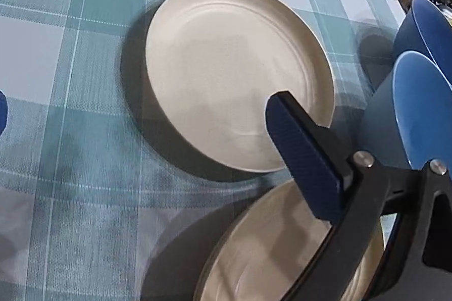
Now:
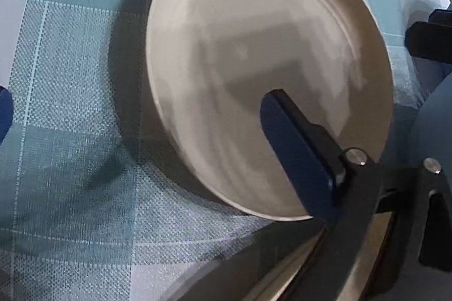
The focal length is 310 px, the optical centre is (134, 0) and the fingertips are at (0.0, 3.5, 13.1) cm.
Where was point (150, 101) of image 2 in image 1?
[150, 93]
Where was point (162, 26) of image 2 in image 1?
[157, 46]
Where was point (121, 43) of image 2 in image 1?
[129, 58]
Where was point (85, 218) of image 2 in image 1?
[106, 172]
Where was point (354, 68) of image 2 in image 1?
[304, 80]
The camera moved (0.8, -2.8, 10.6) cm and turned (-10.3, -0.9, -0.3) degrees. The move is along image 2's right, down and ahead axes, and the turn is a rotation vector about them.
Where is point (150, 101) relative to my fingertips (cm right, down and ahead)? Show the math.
Match in image 1: (150, 93)
Lens distortion: small
With the camera's turn undone = (150, 93) rotated by (10.3, 0.9, 0.3) degrees = (154, 35)
Disparity in y = 35 - 101 = -66 px
Pixels from centre = 35 - 0 = 35 px
Depth = (focal length * move down - pixels from centre * move ahead) / disparity = (310 * (-2.8) - 35 * 10.6) / (-66) = (-868 - 371) / (-66) = -1239 / (-66) = 18.8 cm
Right of the camera ≈ 1.0 cm
Down from the camera ≈ 6.4 cm
Offset = (right, down, depth) - fingertips = (1.0, 6.4, 18.8) - (0.0, 3.5, 13.1) = (1.0, 2.9, 5.7) cm
Between the fingers? no
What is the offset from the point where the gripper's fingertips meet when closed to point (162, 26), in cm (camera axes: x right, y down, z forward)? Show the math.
Match in image 1: (157, 46)
Lens distortion: small
With the camera's turn undone = (157, 46) rotated by (10.3, 0.9, 0.3) degrees = (162, -10)
Disparity in y = -10 - 26 = -36 px
Pixels from centre = -10 - 0 = -10 px
Depth = (focal length * move down - pixels from centre * move ahead) / disparity = (310 * (-2.8) - (-10) * 10.6) / (-36) = (-868 - (-106)) / (-36) = -762 / (-36) = 21.2 cm
Right of the camera = (x - centre x) * depth / focal length = (162 - 134) * 21.2 / 310 = 1.9 cm
Down from the camera = (y - centre y) * depth / focal length = (26 - 0) * 21.2 / 310 = 1.8 cm
Offset = (right, down, depth) - fingertips = (1.9, 1.8, 21.2) - (0.0, 3.5, 13.1) = (1.9, -1.7, 8.1) cm
Between the fingers? no
